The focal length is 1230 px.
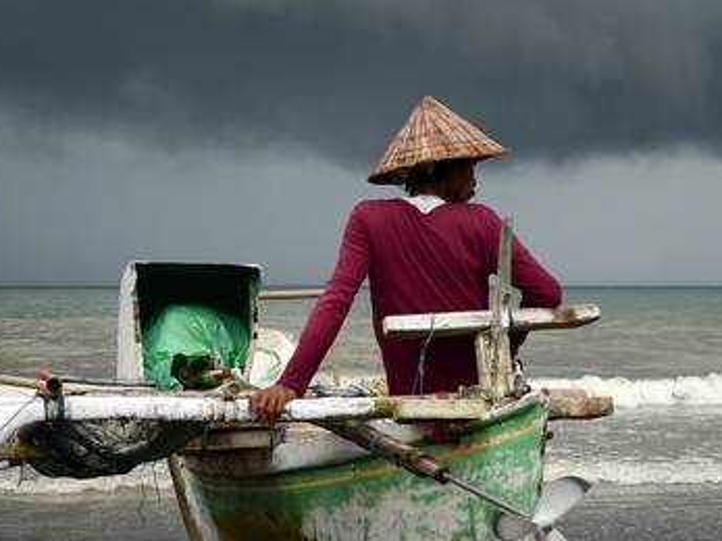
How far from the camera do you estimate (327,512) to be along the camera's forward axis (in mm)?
6479

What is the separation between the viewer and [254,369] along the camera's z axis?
9.59m

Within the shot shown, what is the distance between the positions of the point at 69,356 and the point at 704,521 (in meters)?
26.7

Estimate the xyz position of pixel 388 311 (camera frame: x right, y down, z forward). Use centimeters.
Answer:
(13, 20, 612)

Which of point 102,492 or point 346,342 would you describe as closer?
point 102,492

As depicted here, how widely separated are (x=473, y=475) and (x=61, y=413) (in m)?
1.88

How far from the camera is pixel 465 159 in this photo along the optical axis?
19.5 ft

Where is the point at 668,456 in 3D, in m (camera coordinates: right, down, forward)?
(3.73, 2.26, 15.09)

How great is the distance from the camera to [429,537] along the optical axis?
5.89 meters

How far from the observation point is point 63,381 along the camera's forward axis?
5.79 metres

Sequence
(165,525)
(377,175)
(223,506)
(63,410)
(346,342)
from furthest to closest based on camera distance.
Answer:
1. (346,342)
2. (165,525)
3. (223,506)
4. (377,175)
5. (63,410)

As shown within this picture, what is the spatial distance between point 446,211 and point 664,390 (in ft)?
66.7

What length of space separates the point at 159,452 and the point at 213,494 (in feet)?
5.92

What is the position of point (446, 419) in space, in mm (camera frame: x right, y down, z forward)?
(381, 666, 5533)

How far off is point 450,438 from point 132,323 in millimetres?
3043

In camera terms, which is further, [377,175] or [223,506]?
[223,506]

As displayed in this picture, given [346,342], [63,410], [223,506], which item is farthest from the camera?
[346,342]

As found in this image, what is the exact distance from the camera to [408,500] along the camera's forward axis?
19.4 ft

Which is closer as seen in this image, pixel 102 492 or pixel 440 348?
pixel 440 348

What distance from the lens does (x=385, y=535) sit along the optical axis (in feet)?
20.0

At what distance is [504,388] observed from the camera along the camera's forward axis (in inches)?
227

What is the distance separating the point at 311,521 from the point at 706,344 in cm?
3888

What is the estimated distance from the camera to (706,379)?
2588cm
